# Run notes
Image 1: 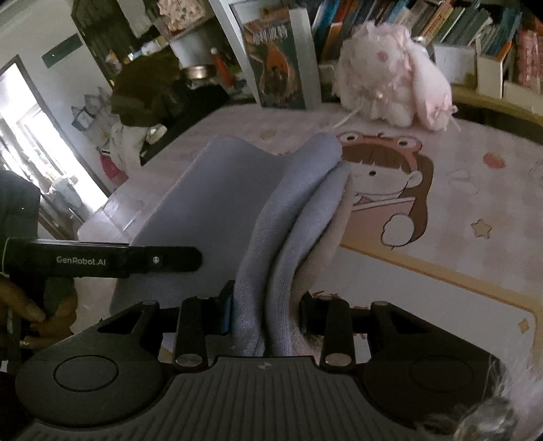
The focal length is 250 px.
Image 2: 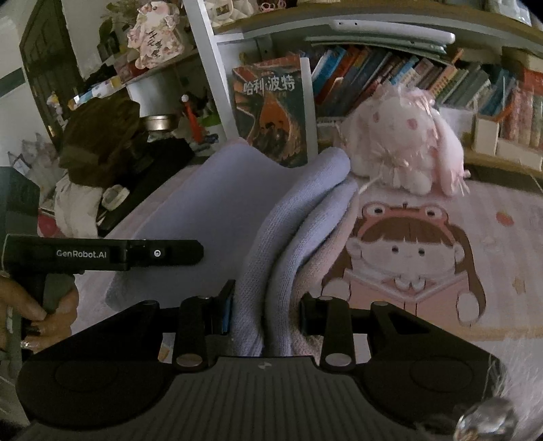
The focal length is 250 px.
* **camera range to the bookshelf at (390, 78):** 39 cm
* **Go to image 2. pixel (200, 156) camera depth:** 72 cm
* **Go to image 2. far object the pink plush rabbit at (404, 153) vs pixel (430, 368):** the pink plush rabbit at (404, 153)
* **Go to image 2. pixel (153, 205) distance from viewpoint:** 54 cm
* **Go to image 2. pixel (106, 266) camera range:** 13 cm
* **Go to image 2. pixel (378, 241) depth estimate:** 31 cm
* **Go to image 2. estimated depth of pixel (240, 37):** 49 cm
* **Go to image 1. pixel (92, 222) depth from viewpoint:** 54 cm
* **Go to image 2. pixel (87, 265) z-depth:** 13 cm
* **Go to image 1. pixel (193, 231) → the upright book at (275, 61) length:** 48 cm
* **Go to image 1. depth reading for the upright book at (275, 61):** 47 cm
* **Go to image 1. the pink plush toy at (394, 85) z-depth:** 30 cm
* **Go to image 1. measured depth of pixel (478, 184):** 22 cm
